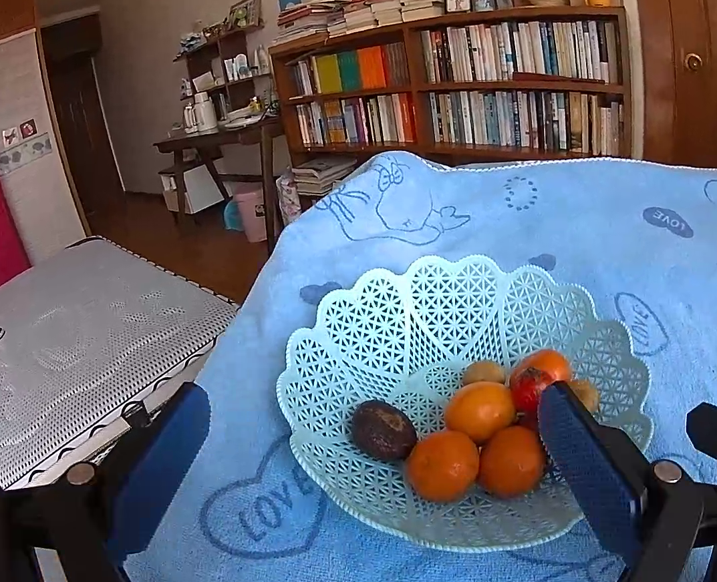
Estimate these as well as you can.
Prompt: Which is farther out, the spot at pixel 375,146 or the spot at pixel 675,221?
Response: spot at pixel 375,146

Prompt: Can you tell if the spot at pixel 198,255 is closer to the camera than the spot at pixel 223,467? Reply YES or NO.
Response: NO

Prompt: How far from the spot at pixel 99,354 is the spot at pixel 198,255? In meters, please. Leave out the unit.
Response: 1.61

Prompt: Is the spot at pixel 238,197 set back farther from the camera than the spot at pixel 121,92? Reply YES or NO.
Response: NO

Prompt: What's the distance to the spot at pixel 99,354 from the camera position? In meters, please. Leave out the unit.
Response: 1.02

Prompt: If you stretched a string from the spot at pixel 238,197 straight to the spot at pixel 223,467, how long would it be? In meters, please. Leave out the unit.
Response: 2.57

